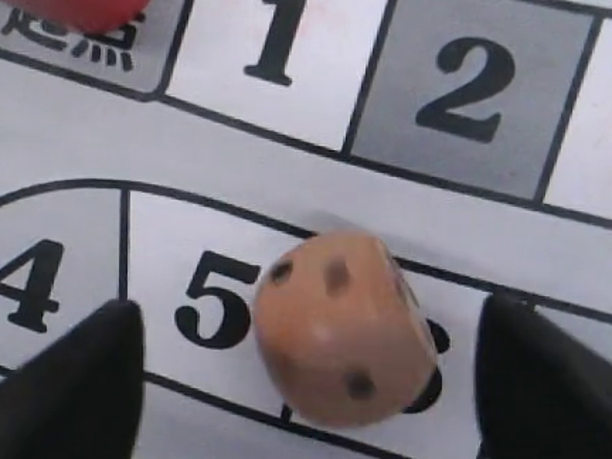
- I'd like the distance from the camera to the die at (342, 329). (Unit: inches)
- 5.4 in.
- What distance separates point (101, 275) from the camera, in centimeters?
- 17.5 cm.
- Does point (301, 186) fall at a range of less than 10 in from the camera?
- Yes.
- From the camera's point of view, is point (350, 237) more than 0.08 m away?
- Yes.
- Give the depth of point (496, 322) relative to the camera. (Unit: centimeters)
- 10.9 cm.
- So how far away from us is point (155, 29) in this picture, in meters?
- 0.169 m.
